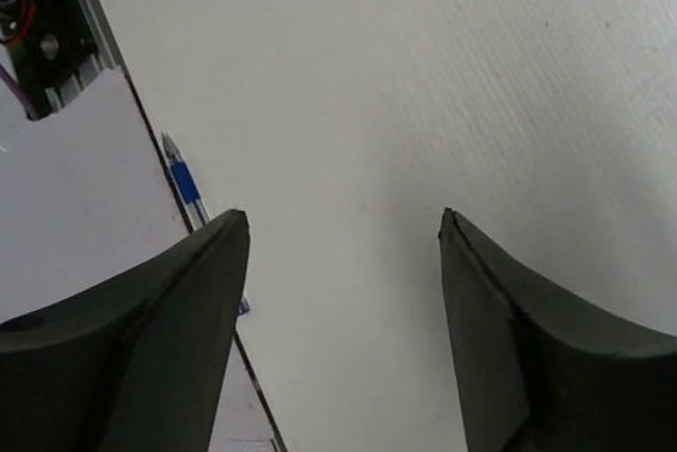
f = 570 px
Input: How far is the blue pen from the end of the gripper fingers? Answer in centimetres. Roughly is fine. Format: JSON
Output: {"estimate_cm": 27}
